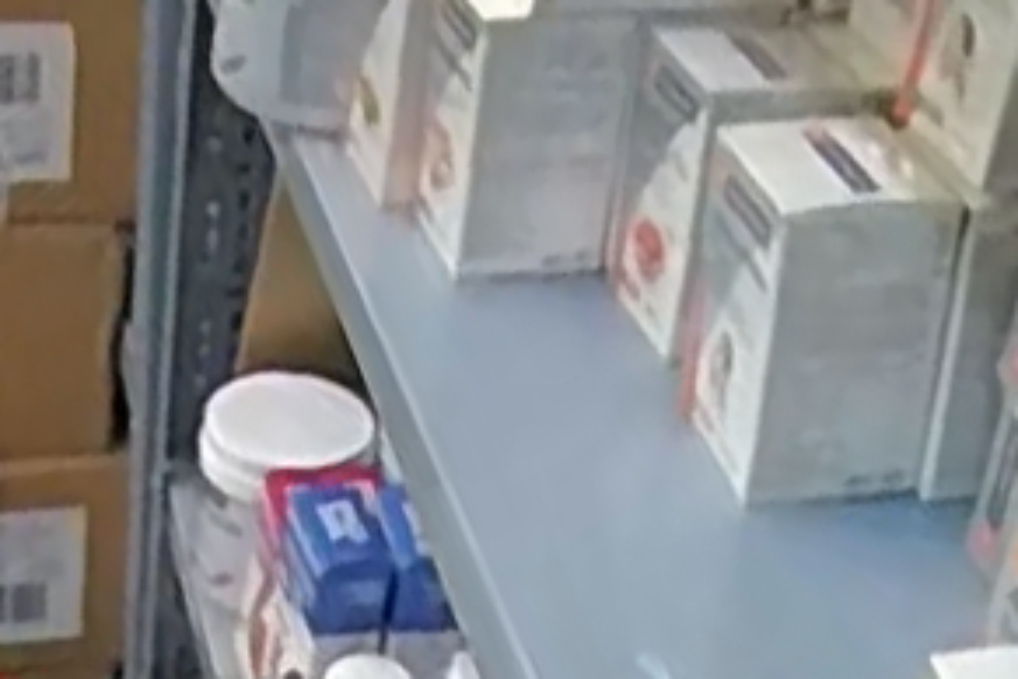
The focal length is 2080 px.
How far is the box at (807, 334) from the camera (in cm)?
62.5
